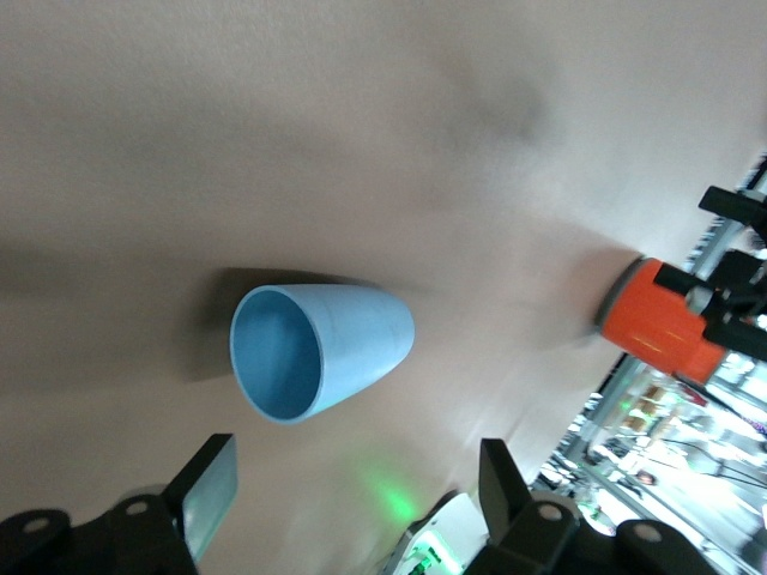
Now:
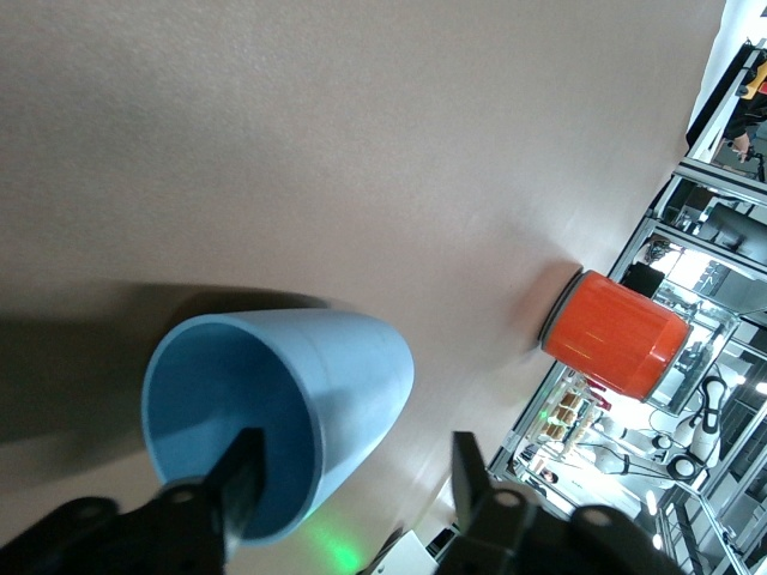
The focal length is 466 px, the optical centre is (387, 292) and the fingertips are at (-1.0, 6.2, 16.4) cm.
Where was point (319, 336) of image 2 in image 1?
[334, 303]
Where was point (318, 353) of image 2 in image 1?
[329, 313]
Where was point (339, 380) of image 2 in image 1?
[342, 334]
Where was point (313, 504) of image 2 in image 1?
[317, 405]
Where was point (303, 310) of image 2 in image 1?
[328, 285]
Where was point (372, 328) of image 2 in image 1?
[377, 298]
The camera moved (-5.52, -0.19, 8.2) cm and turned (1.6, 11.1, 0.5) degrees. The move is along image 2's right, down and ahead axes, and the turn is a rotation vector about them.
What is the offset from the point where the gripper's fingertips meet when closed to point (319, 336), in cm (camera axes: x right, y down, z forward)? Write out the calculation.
Same point in image 1: (334, 303)
Lens distortion: small
With the camera's turn undone = (334, 303) rotated by (-1.6, -11.1, -0.5) degrees = (239, 318)
Shift in x = 239 - 319 = -80 px
Pixels from centre = 239 - 387 = -148 px
Depth = (focal length × move right - pixels from centre × move ahead) / shift = (466 × (-5.52) - (-148) × 8.2) / (-80) = (-2572.32 - (-1213.6)) / (-80) = -1358.72 / (-80) = 17.0 cm
Right of the camera = (x - centre x) × depth / focal length = (319 - 387) × 17.0 / 466 = -2.5 cm
Down from the camera = (y - centre y) × depth / focal length = (336 - 292) × 17.0 / 466 = 1.6 cm
Offset = (right, down, depth) - fingertips = (-2.5, 1.6, 17.0) - (-1.0, 6.2, 16.4) = (-1.5, -4.6, 0.6) cm
Is that point where the fingertips would close? no
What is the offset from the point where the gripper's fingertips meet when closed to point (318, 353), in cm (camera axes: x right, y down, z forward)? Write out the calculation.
Same point in image 1: (329, 313)
Lens distortion: small
With the camera's turn undone = (329, 313) rotated by (-1.6, -11.1, -0.5) degrees = (234, 328)
Shift in x = 234 - 318 = -84 px
Pixels from centre = 234 - 387 = -153 px
Depth = (focal length × move right - pixels from centre × move ahead) / shift = (466 × (-5.52) - (-153) × 8.2) / (-84) = (-2572.32 - (-1254.6)) / (-84) = -1317.72 / (-84) = 15.7 cm
Right of the camera = (x - centre x) × depth / focal length = (318 - 387) × 15.7 / 466 = -2.3 cm
Down from the camera = (y - centre y) × depth / focal length = (353 - 292) × 15.7 / 466 = 2.1 cm
Offset = (right, down, depth) - fingertips = (-2.3, 2.1, 15.7) - (-1.0, 6.2, 16.4) = (-1.3, -4.1, -0.7) cm
Is that point where the fingertips would close? no
